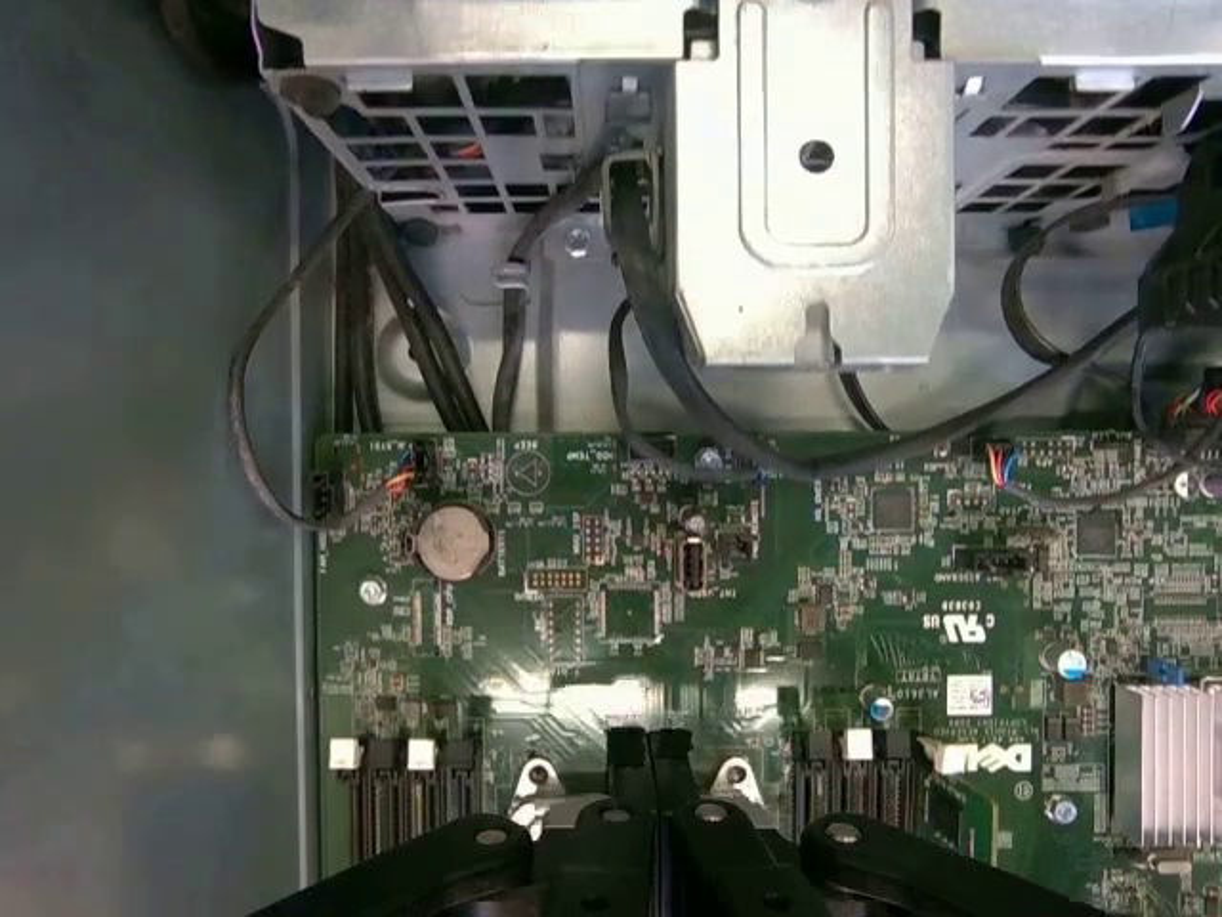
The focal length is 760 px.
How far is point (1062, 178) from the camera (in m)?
0.19
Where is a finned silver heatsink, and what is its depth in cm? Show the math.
Location: (1169, 726)
Opposite edges: (1167, 686), (1167, 845)
Span in the image = 845 − 686 = 159 px
True span ≈ 4.4 cm
Depth = focal length × true span / span in the image = 760 × 4.4 / 159 = 21.0 cm
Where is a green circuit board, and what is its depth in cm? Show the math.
Location: (770, 616)
Opposite edges: (318, 658), (1200, 683)
Span in the image = √((1200 − 318)² + (683 − 658)²) = 882 px
True span ≈ 24.9 cm
Depth = focal length × true span / span in the image = 760 × 24.9 / 882 = 21.5 cm
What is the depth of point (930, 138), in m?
0.13
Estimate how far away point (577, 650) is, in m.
0.21
